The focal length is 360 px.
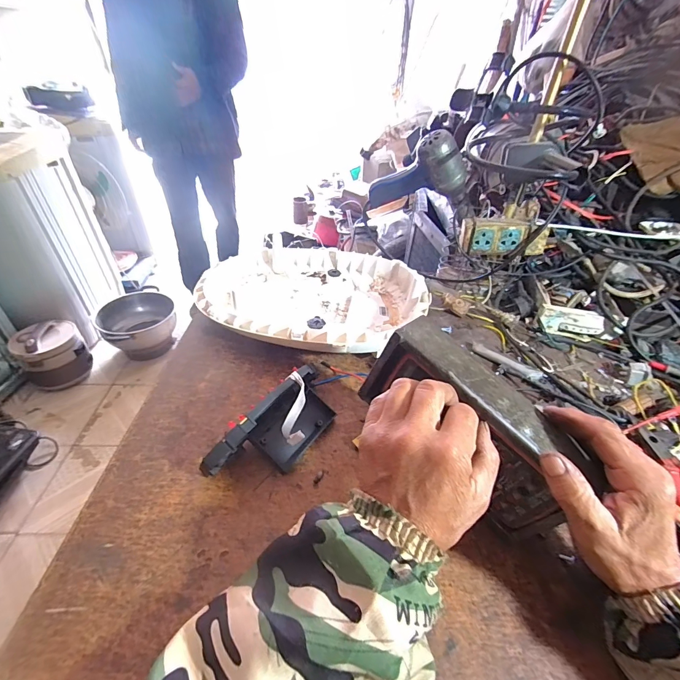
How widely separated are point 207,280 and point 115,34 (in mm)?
1545

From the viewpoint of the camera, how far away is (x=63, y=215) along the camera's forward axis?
151.2 cm

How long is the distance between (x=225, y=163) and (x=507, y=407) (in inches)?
76.22

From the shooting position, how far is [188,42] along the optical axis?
4.812 ft

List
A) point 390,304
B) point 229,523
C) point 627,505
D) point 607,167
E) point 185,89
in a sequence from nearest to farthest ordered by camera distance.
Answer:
point 627,505 → point 229,523 → point 390,304 → point 607,167 → point 185,89

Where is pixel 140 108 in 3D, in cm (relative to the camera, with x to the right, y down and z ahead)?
(-88.5, -102.7, 159.3)

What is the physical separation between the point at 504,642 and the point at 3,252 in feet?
5.976

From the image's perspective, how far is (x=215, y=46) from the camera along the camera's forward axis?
1.494 m

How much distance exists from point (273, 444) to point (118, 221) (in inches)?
86.42

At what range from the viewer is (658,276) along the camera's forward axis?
63.6 cm

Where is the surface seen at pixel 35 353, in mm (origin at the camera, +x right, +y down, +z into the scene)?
(-1154, 50, 1358)

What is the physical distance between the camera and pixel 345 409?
445 millimetres

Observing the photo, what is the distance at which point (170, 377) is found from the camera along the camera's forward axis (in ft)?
1.516

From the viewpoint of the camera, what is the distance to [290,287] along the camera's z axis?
0.625 metres

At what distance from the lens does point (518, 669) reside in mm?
269

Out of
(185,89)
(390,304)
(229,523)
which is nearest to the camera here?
(229,523)

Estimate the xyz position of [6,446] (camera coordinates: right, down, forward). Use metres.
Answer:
(-1.067, 0.341, 1.147)

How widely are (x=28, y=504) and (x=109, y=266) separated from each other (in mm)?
1177

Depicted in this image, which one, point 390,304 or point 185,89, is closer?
point 390,304

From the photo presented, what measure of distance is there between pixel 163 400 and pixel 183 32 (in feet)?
5.605

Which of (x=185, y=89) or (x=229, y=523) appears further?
(x=185, y=89)

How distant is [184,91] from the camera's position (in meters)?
1.581

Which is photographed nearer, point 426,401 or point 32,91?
point 426,401
